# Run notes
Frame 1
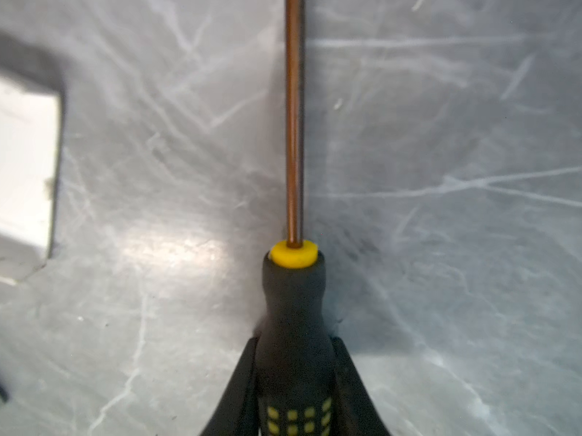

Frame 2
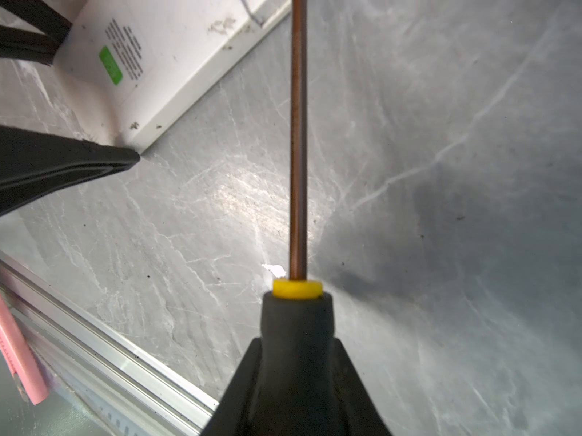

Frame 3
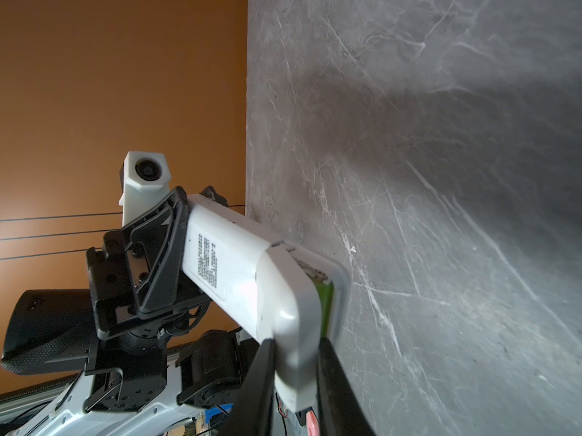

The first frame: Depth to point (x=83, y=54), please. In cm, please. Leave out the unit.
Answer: 6.3
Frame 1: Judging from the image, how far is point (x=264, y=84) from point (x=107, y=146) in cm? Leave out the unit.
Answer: 4.8
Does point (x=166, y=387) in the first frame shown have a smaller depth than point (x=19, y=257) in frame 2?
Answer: yes
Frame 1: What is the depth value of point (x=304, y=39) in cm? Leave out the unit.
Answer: 6.2
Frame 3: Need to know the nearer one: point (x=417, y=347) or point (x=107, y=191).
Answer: point (x=417, y=347)
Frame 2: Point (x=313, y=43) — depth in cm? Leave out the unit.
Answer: 9.5
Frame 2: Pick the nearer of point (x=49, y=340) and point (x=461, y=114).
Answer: point (x=461, y=114)
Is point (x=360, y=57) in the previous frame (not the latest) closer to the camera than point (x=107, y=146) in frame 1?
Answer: no
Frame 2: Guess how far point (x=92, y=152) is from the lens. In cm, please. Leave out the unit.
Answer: 10.3
